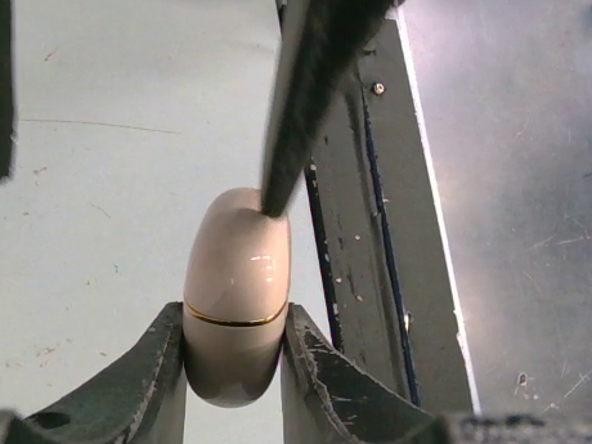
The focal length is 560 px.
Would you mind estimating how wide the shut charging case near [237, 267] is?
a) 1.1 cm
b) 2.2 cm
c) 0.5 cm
b
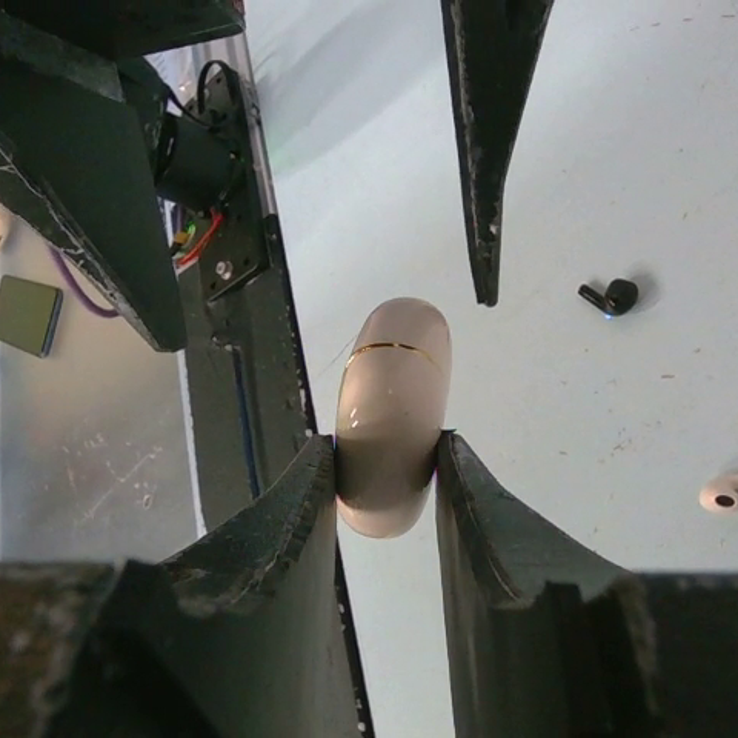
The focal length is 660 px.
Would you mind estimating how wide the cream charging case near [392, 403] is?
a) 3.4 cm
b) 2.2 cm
b
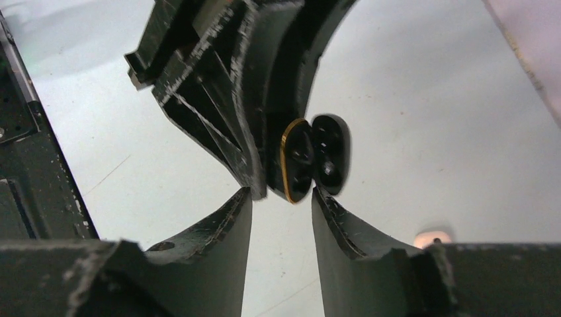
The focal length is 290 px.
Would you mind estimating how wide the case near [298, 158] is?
2.4 cm
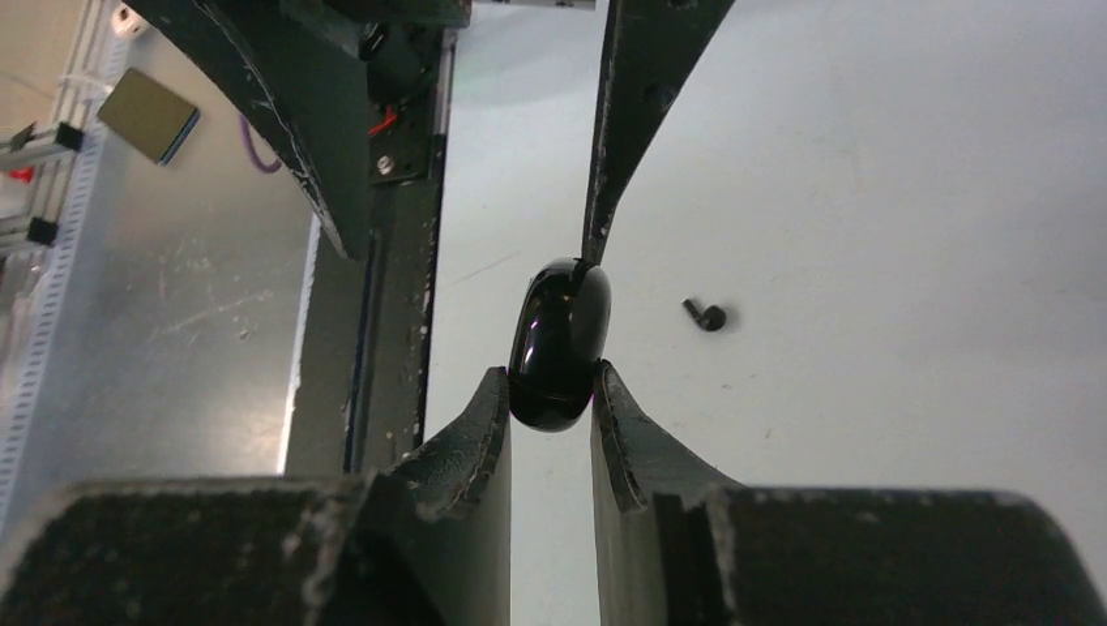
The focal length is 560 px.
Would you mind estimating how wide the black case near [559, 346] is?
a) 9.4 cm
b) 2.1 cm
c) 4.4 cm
b
